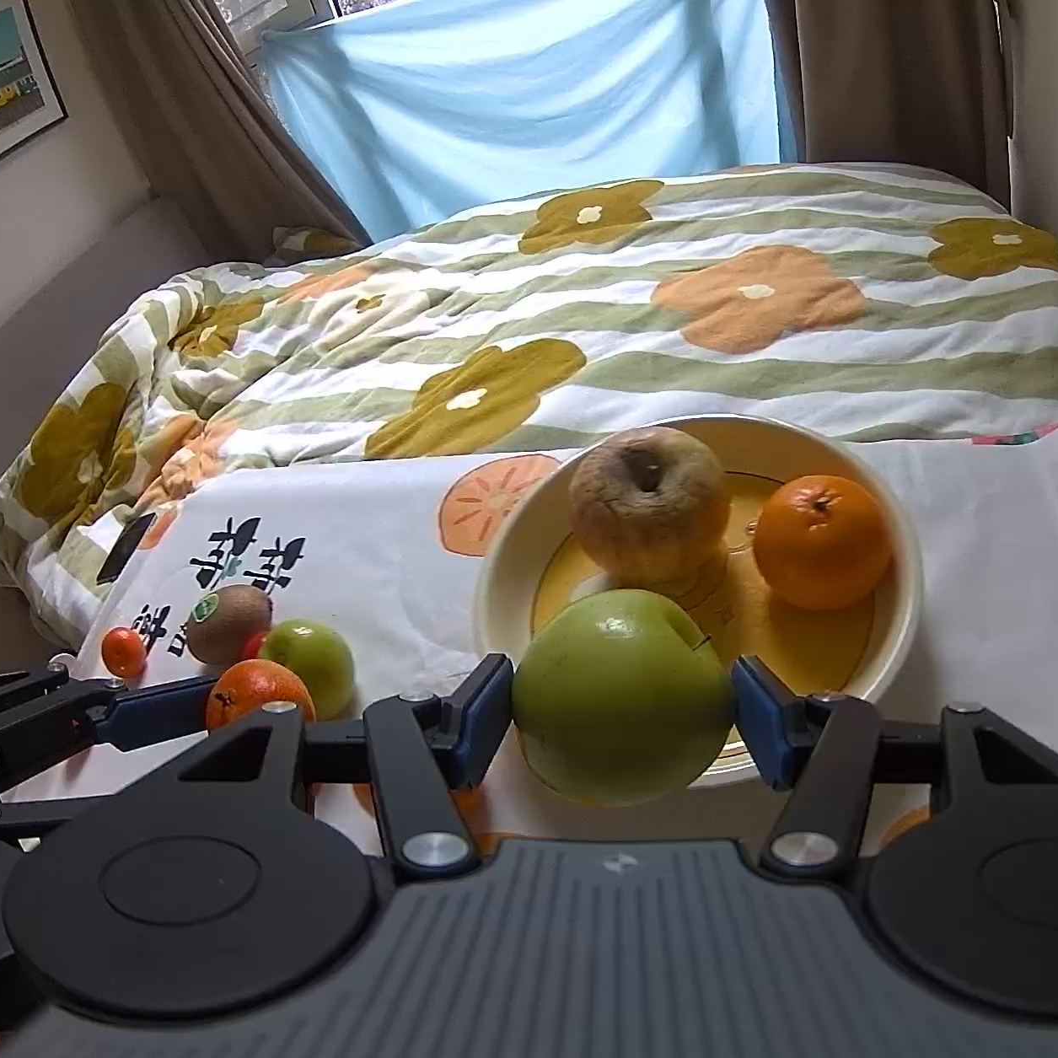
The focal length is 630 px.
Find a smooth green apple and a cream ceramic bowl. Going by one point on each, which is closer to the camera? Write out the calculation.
Smooth green apple: at (625, 698), depth ≈ 11.3 cm
Cream ceramic bowl: at (751, 447), depth ≈ 32.4 cm
Comparison: 11.3 < 32.4
Answer: smooth green apple
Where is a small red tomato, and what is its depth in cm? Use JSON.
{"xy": [124, 648], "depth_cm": 33.3}
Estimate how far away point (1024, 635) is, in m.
0.237
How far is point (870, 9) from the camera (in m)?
0.869
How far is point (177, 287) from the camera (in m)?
1.050
